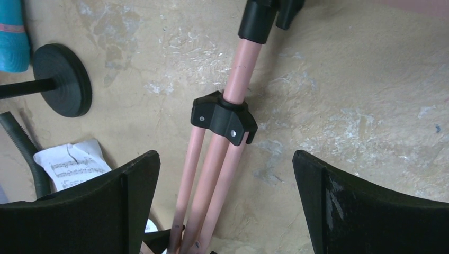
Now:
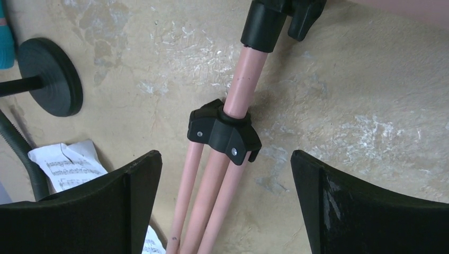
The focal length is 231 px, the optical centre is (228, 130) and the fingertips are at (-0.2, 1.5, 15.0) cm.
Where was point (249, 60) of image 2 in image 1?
[245, 50]
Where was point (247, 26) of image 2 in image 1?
[243, 21]
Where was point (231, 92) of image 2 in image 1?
[230, 80]
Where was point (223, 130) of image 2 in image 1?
[223, 115]
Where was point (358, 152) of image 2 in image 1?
[345, 142]
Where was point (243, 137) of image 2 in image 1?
[241, 119]
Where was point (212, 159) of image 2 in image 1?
[212, 145]
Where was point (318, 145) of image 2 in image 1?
[309, 137]
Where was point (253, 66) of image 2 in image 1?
[249, 55]
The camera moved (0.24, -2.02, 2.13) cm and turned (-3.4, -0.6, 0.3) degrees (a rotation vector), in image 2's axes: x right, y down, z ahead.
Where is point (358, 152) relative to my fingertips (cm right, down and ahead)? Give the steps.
Same point in image 1: (345, 142)
Lens distortion: small
Corrected for the turn = (345, 142) rotated by (3.4, 0.6, -0.3) degrees = (348, 128)
Disparity in y = 128 - 152 = -24 px
Pixels from centre = 128 - 130 = -2 px
Depth = (focal length * move down - pixels from centre * move ahead) / disparity = (231 * (-2.02) - (-2) * 2.13) / (-24) = (-466.62 - (-4.26)) / (-24) = -462.36 / (-24) = 19.3 cm
Right of the camera = (x - centre x) * depth / focal length = (358 - 228) * 19.3 / 231 = 10.9 cm
Down from the camera = (y - centre y) * depth / focal length = (152 - 130) * 19.3 / 231 = 1.8 cm
Offset = (right, down, depth) - fingertips = (10.9, 1.8, 19.3) - (-0.2, 1.5, 15.0) = (11.1, 0.3, 4.3) cm
Between the fingers? no
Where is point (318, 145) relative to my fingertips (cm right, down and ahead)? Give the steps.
Same point in image 1: (309, 137)
Lens distortion: small
Corrected for the turn = (309, 137) rotated by (3.4, 0.6, -0.3) degrees = (312, 123)
Disparity in y = 123 - 145 = -22 px
Pixels from centre = 123 - 130 = -7 px
Depth = (focal length * move down - pixels from centre * move ahead) / disparity = (231 * (-2.02) - (-7) * 2.13) / (-22) = (-466.62 - (-14.91)) / (-22) = -451.71 / (-22) = 20.5 cm
Right of the camera = (x - centre x) * depth / focal length = (318 - 228) * 20.5 / 231 = 8.0 cm
Down from the camera = (y - centre y) * depth / focal length = (145 - 130) * 20.5 / 231 = 1.3 cm
Offset = (right, down, depth) - fingertips = (8.0, 1.3, 20.5) - (-0.2, 1.5, 15.0) = (8.2, -0.2, 5.5) cm
Between the fingers? no
